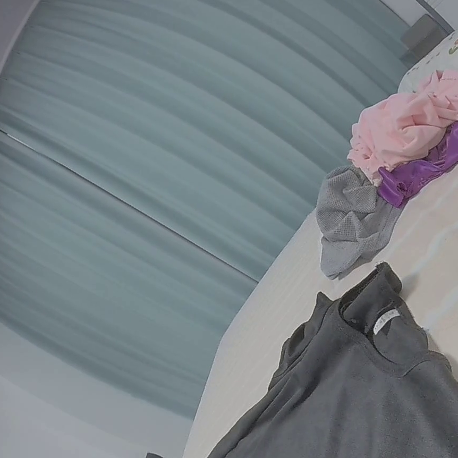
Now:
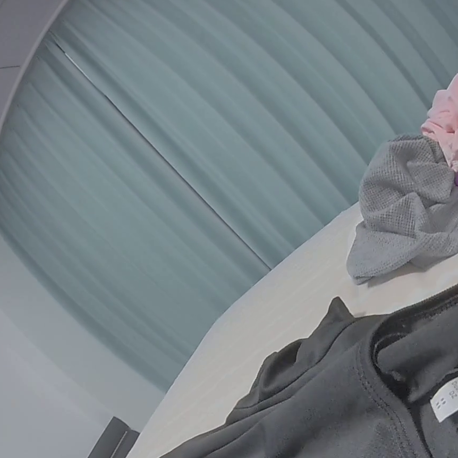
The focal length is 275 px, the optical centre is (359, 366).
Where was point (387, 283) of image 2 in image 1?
[349, 274]
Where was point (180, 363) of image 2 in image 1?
[197, 388]
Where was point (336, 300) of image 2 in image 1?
[320, 294]
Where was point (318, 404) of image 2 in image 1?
[322, 348]
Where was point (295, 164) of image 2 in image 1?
[255, 182]
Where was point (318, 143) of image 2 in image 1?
[270, 158]
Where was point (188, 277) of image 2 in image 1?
[185, 308]
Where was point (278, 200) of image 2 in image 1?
[248, 218]
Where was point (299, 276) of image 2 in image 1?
[288, 282]
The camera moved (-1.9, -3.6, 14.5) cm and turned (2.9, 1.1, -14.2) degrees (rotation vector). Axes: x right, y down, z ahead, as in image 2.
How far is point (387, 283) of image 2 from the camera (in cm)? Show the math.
Same point in image 1: (349, 274)
Lens distortion: small
With the camera's turn undone = (349, 274) rotated by (-2.9, -1.1, 14.2) degrees = (365, 289)
Parallax in x = 365 − 387 = -22 px
Pixels from centre = 365 − 359 = 6 px
Depth = (focal length × move right − pixels from centre × move ahead) / parallax = (275 × (-1.9) − 6 × 14.5) / (-22) = (-522.5 − 87) / (-22) = -609.5 / (-22) = 27.7 cm
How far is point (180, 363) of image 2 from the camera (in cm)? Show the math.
Same point in image 1: (197, 388)
Lens distortion: too large to triangulate
Depth ≈ 200.6 cm
